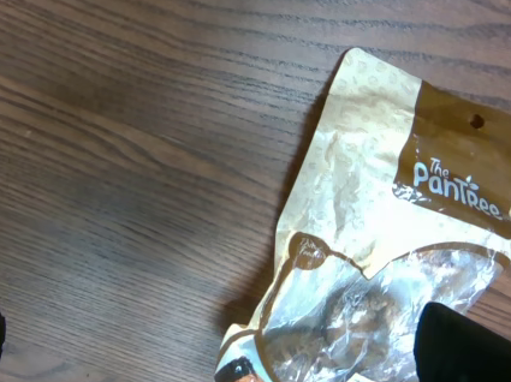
If the brown header were moved to the opposite side of the gripper, would it then be to the right of the gripper from the camera's view?
no
Measured horizontally, which side edge of the photo is a shorter distance from the beige snack pouch: left or right?
right
